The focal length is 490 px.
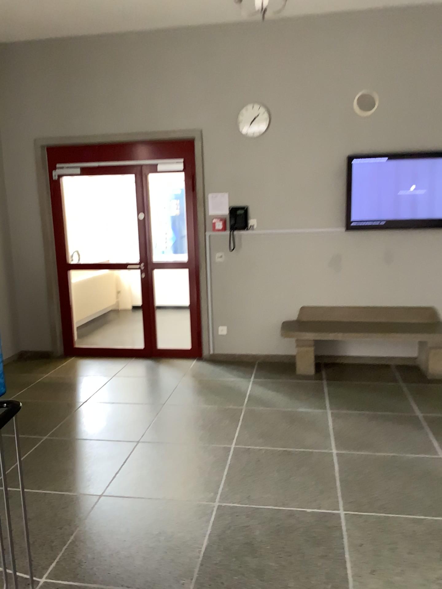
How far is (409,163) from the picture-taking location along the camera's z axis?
474 centimetres

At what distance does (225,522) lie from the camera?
2572 millimetres

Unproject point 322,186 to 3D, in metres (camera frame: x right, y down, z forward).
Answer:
(1.04, -1.04, 4.99)

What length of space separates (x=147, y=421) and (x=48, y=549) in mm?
1502

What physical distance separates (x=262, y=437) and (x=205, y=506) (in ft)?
3.01

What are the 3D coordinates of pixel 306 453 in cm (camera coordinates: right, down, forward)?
(58, 111, 328)

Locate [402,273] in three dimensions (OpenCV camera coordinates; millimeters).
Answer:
(1863, -145, 4996)

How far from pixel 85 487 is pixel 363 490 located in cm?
164

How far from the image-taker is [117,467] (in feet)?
10.4

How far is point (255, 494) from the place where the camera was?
281 centimetres

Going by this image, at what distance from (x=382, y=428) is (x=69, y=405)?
257 centimetres

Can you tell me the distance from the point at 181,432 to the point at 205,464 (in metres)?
0.51

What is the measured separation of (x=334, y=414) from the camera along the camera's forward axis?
3.89 meters

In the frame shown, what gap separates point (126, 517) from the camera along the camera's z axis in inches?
104

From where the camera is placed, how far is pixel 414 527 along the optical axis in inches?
98.1

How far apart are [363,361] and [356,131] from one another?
232 cm

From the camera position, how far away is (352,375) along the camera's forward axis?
4.73 metres

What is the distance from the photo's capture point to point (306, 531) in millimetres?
2482
